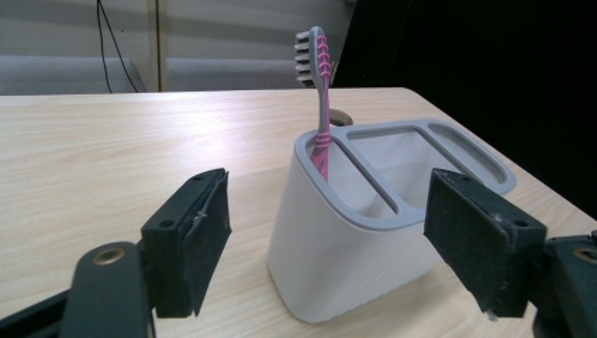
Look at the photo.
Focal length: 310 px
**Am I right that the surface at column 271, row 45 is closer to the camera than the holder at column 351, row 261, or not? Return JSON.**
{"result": false}

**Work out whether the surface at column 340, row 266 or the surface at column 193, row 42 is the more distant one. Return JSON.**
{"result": "surface at column 193, row 42"}

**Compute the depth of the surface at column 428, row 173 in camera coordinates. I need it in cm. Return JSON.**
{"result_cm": 24.8}

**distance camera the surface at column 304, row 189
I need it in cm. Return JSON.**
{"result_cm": 16.0}

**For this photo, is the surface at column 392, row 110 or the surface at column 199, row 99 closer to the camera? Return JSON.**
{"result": "surface at column 199, row 99"}

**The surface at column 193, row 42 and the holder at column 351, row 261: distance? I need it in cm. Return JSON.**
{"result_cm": 146.4}

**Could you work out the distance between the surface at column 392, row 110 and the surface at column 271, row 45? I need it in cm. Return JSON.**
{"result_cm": 124.1}

